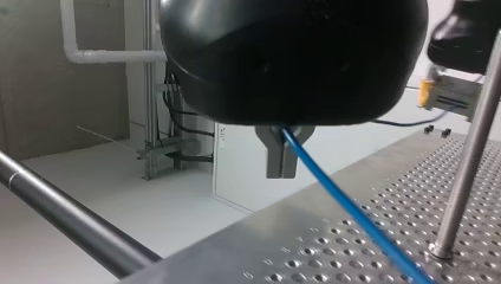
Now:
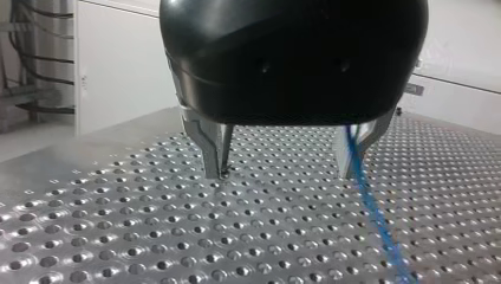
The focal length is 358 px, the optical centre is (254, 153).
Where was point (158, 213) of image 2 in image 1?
out of view
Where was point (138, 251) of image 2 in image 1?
out of view
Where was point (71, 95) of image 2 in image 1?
[210, 145]
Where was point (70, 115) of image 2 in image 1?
[208, 163]
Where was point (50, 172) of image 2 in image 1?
[258, 248]
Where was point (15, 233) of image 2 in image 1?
out of view
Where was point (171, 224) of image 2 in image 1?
out of view
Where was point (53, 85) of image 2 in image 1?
[195, 136]
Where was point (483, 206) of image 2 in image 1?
out of view
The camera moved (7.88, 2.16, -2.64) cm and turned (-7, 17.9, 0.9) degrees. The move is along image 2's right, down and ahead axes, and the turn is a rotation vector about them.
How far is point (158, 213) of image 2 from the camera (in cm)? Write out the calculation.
Match in image 1: out of view, so can't triangulate
Estimated depth ≈ 24.5 cm
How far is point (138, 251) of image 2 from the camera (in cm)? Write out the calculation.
Match in image 1: out of view, so can't triangulate
Estimated depth ≈ 20.9 cm
